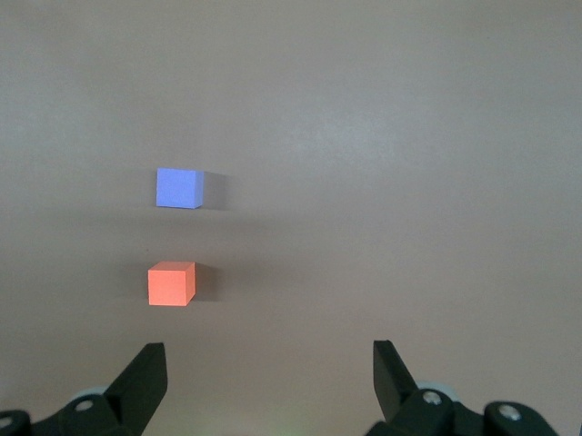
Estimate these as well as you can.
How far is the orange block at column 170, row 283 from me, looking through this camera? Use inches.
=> Maybe 22.7in.
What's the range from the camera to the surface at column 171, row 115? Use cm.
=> The depth is 59.4cm.
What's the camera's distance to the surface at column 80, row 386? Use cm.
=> The surface at column 80, row 386 sits about 66.5cm away.
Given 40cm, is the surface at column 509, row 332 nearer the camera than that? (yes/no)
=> no
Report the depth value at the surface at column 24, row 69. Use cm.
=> Maybe 58.1cm.
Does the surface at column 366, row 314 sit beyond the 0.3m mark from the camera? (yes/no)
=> yes
